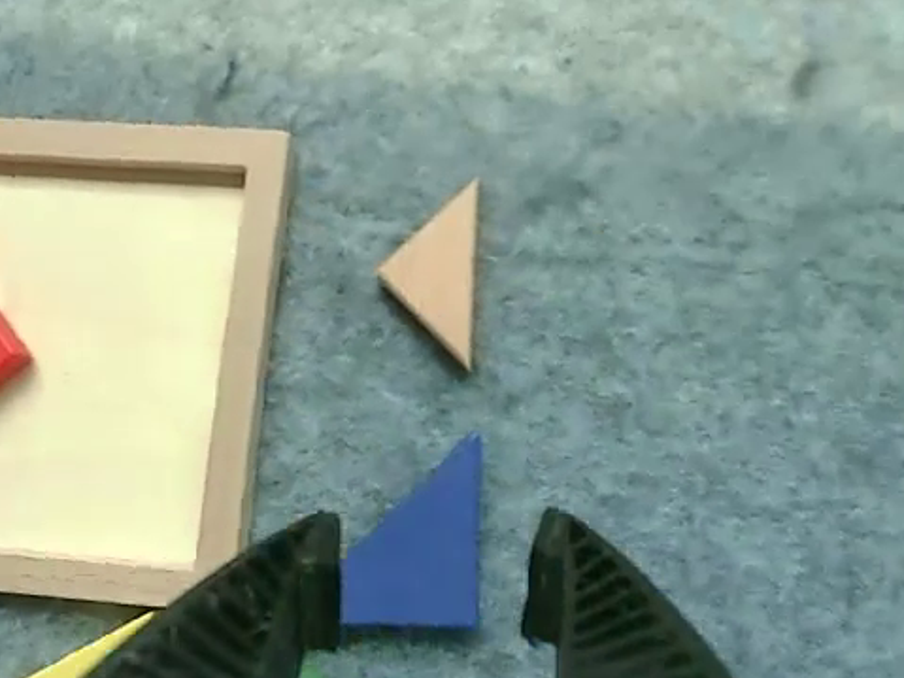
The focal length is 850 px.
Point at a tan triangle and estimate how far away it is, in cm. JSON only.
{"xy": [438, 280], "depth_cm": 20.6}
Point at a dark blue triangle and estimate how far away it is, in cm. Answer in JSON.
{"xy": [427, 558], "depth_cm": 19.8}
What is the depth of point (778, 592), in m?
0.20
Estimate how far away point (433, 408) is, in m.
0.21
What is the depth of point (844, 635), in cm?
19.6
